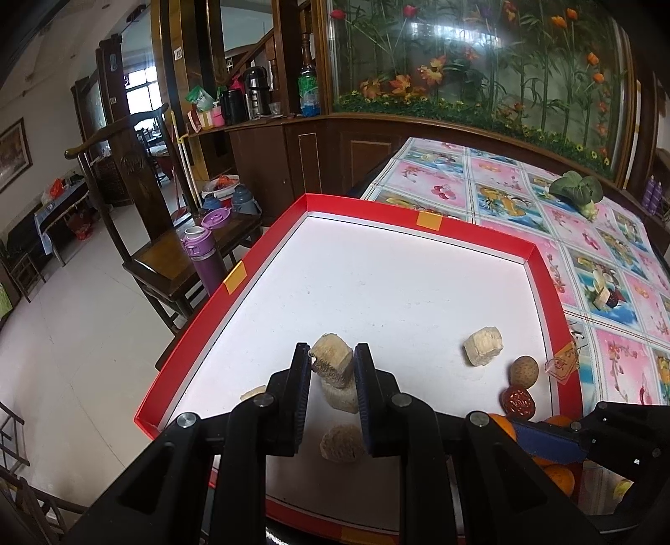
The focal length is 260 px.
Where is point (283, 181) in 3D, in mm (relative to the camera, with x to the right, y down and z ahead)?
(-290, -613, 1442)

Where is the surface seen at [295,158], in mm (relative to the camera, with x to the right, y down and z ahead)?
(-210, -716, 1342)

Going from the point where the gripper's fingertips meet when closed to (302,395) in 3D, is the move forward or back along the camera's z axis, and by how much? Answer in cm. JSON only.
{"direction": "back", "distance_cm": 4.3}

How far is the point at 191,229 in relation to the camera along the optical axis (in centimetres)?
44.7

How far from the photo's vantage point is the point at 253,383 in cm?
14.7

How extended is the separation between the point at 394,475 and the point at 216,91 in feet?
7.334

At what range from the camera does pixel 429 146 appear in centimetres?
53.5

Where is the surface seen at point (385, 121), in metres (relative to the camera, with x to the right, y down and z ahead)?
(0.274, -0.830, 1.113)

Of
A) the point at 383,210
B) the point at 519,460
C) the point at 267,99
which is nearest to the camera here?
the point at 519,460

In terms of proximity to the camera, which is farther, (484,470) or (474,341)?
(474,341)

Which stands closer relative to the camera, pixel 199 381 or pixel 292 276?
pixel 199 381

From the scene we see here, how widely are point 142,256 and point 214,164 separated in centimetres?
130.1

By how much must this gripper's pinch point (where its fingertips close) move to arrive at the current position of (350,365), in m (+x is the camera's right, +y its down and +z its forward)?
(0.008, 0.002, -0.019)

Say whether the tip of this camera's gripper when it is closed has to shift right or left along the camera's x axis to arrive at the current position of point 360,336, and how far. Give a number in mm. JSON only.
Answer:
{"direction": "right", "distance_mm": 19}

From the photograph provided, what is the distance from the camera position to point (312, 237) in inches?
9.95

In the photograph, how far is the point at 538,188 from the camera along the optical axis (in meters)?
0.399

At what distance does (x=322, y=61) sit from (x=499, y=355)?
4.894 feet

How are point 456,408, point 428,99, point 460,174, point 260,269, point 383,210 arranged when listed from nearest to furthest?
point 456,408, point 260,269, point 383,210, point 460,174, point 428,99

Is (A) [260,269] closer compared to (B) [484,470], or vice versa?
(B) [484,470]

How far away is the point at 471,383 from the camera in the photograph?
0.464 ft

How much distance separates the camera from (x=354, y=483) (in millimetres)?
105

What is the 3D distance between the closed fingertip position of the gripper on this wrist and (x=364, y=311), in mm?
63

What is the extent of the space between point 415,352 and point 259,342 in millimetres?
105

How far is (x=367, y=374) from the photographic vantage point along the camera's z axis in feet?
0.309

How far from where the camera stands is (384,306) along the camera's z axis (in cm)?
19.0

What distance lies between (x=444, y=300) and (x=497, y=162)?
0.506m

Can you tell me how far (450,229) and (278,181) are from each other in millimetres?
1410
